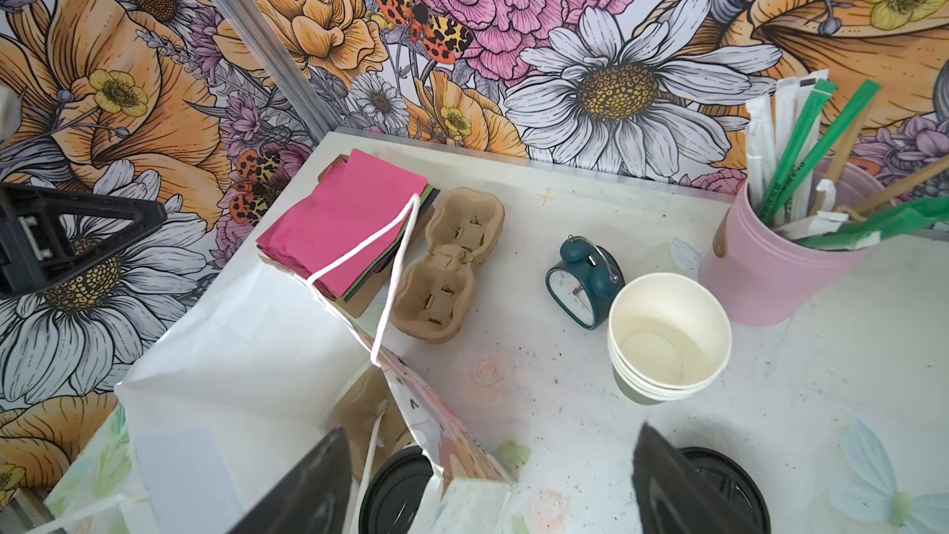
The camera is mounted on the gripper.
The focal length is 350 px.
Which answer, left or right, is the mistaken side of the gripper where the takeout coffee at x=401, y=500 sits in the camera view?
=> right
Suppose the takeout coffee at x=401, y=500 and the pulp carrier at x=363, y=413 traded spots. Would the takeout coffee at x=401, y=500 then be nearer the camera than the pulp carrier at x=363, y=413?
=> no
